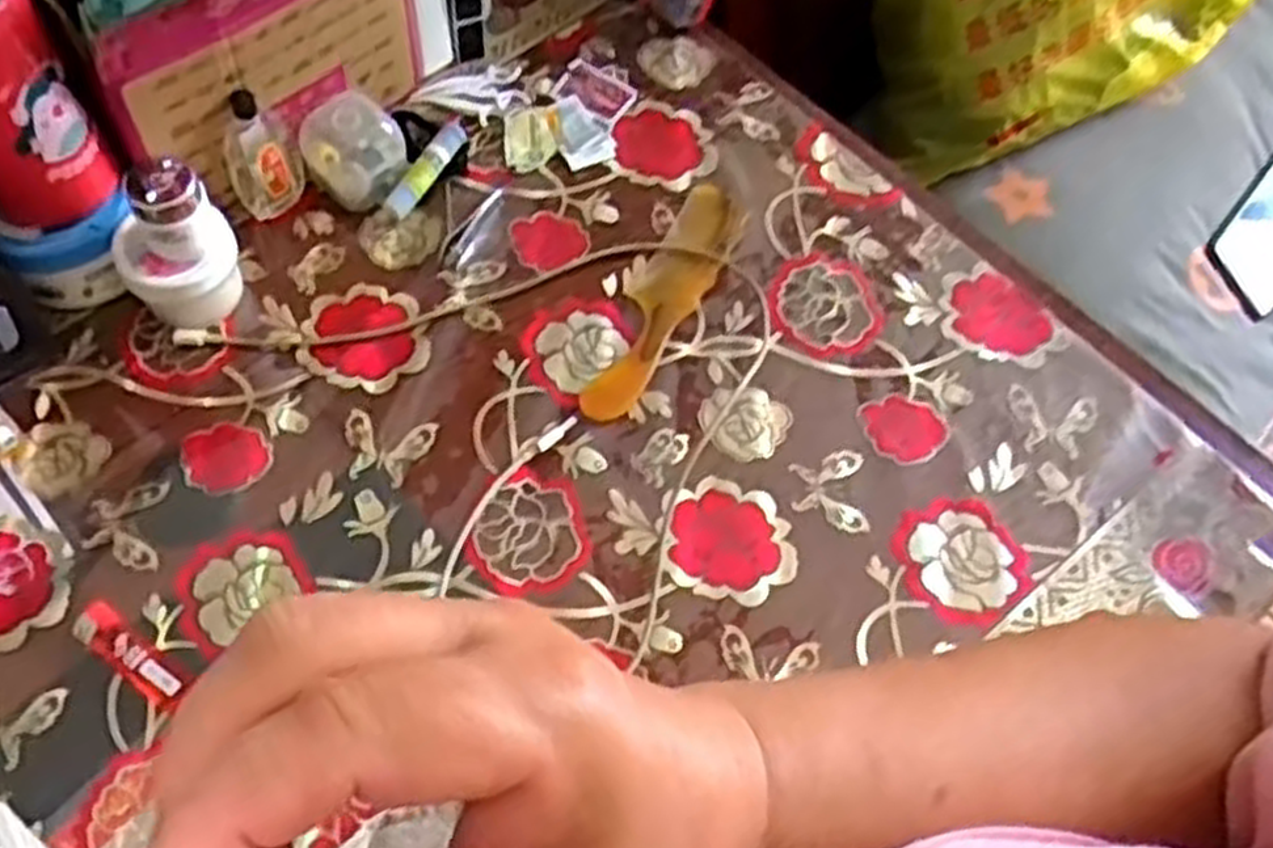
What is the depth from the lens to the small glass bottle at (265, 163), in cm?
65.2
